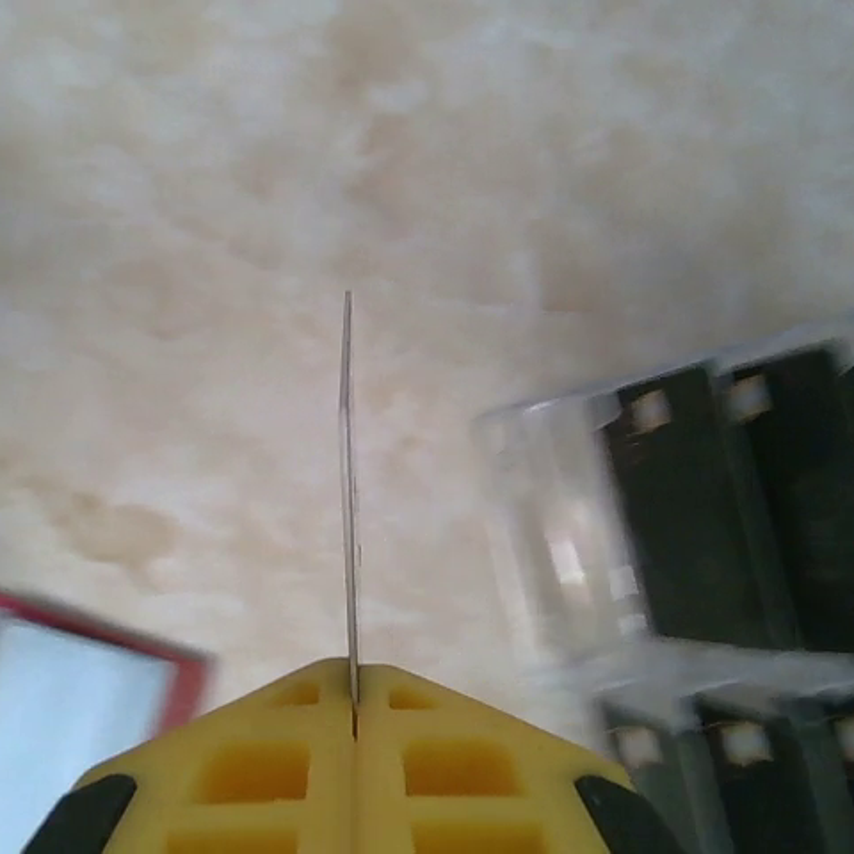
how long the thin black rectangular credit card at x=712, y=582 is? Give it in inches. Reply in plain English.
Somewhere around 3.3in.

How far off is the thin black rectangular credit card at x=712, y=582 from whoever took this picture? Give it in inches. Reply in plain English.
Looks like 8.5in.

